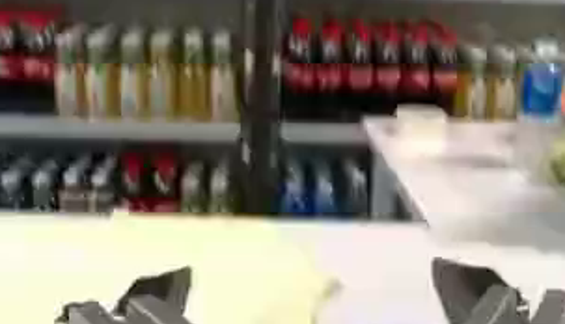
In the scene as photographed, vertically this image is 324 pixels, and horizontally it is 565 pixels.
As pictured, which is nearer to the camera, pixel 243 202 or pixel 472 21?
pixel 243 202

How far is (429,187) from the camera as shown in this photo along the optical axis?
914 millimetres

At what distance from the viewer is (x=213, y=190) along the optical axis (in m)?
1.536

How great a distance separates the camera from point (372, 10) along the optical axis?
1710 mm

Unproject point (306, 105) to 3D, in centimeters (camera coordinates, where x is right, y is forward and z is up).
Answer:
(6.1, 151.2, 13.9)

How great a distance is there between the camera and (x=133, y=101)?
1476 mm

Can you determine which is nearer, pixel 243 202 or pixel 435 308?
pixel 435 308

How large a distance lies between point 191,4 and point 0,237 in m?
1.197

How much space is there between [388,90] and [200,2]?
0.616m

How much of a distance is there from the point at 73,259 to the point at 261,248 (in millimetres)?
195

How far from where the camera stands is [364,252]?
68.0 centimetres

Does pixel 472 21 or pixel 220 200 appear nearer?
pixel 220 200

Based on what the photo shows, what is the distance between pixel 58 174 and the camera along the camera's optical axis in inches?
62.07

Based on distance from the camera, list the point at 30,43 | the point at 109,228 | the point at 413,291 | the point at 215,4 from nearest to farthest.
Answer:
1. the point at 413,291
2. the point at 109,228
3. the point at 30,43
4. the point at 215,4

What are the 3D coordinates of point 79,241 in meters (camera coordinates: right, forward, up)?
(-0.219, 0.675, -0.085)

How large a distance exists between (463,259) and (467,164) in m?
0.400

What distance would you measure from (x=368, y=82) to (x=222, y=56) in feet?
1.169

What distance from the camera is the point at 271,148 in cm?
141.6

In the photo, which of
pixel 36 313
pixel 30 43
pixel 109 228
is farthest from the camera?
pixel 30 43

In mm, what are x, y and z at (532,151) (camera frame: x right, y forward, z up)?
(410, 998, 17)

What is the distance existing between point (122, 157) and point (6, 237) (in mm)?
970

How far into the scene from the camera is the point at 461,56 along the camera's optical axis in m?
1.518

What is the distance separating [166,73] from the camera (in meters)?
1.471
